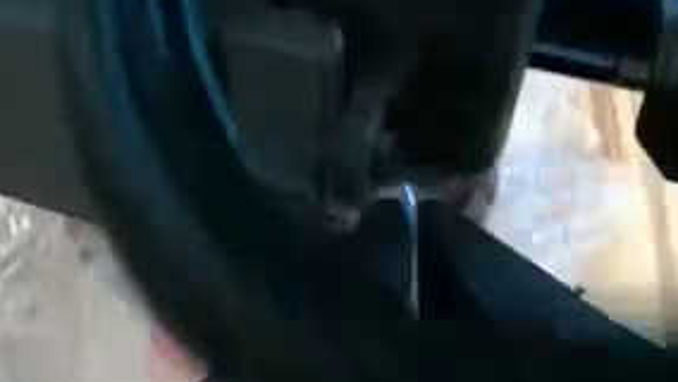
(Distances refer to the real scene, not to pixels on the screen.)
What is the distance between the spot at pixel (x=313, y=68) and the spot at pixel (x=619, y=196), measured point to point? Just about 22.7 centimeters.
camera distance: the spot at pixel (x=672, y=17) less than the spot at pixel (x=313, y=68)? No.
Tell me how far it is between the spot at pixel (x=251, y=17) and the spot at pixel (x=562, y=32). Straight line: 6.0 centimeters.
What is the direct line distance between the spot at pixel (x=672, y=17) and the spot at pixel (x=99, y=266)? Best guess: 19.9 centimeters.
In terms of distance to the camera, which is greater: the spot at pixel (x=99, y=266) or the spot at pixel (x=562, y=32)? The spot at pixel (x=99, y=266), by depth.
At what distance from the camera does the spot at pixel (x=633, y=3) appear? The depth is 11.6 centimeters.
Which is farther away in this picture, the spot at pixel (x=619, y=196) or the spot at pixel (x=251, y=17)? It's the spot at pixel (x=619, y=196).
